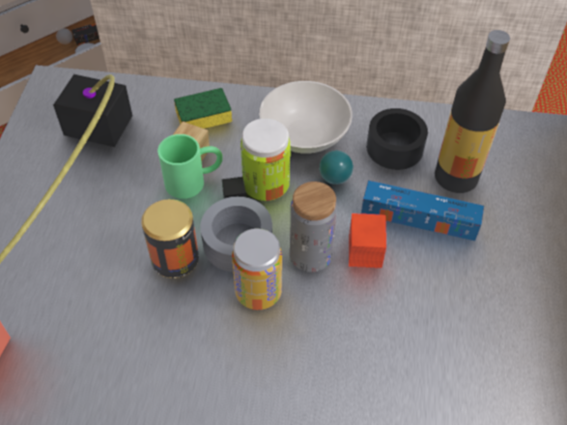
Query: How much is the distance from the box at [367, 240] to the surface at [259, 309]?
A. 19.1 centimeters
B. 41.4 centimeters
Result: A. 19.1 centimeters
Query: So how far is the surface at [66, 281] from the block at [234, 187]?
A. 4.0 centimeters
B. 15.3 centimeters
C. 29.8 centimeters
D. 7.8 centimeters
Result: C. 29.8 centimeters
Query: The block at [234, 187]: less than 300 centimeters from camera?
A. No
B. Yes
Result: B. Yes
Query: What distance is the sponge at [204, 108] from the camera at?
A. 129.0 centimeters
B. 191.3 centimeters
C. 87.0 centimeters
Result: A. 129.0 centimeters
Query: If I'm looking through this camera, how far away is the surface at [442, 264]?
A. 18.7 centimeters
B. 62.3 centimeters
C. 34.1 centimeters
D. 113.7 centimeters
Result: D. 113.7 centimeters
